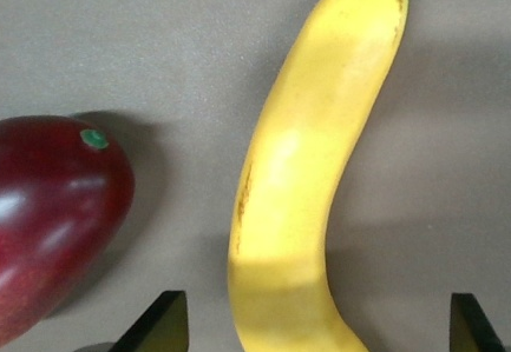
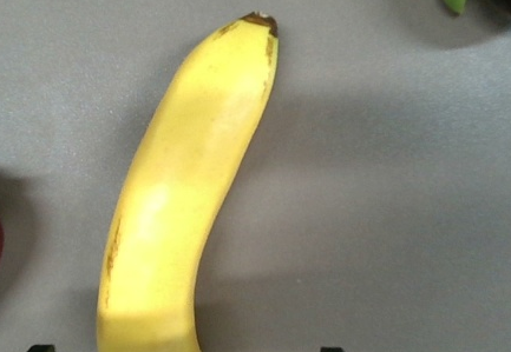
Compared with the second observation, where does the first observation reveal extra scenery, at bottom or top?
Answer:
Bottom
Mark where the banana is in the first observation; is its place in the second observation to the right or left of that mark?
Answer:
Left
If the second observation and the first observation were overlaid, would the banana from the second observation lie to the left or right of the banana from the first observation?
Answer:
Left
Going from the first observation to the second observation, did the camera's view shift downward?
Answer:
No
